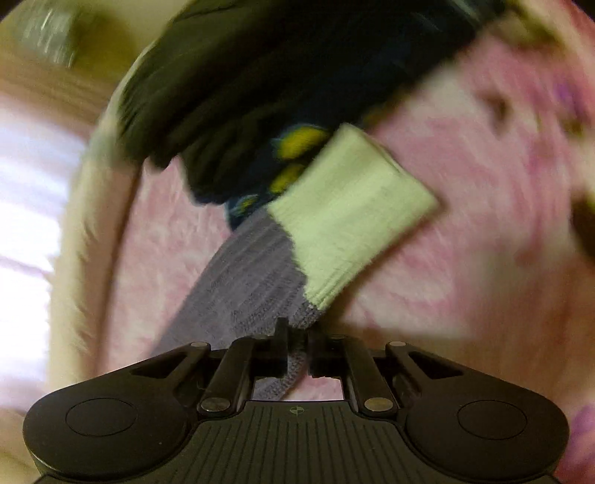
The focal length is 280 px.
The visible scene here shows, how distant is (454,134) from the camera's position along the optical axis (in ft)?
0.414

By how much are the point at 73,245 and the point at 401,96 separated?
0.518 metres

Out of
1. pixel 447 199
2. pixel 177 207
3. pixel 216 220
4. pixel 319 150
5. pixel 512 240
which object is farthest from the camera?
pixel 177 207

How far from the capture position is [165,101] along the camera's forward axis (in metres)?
0.108

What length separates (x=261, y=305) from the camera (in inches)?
5.75

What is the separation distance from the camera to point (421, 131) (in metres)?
0.139

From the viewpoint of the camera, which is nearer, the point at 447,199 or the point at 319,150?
the point at 447,199

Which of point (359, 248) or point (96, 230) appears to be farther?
point (96, 230)

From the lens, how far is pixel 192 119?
11.9 centimetres

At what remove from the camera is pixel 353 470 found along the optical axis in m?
0.038

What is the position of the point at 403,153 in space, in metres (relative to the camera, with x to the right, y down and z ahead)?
(0.060, -0.059, 0.144)

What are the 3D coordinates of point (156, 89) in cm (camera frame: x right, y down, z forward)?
(-7.5, -8.6, 11.0)

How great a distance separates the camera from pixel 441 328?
0.376 ft

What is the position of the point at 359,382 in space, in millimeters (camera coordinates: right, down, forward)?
(15, 33, 65)

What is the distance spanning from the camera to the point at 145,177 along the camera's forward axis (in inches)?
16.17

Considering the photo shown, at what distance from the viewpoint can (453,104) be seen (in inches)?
5.03

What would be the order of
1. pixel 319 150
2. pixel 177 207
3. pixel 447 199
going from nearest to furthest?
pixel 447 199 < pixel 319 150 < pixel 177 207

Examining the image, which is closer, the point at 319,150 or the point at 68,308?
the point at 319,150

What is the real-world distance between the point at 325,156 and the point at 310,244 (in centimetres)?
5.0

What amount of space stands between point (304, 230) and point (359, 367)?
0.278 feet

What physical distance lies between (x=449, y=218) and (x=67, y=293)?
553 mm

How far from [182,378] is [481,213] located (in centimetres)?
14.0

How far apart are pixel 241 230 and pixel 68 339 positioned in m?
0.464
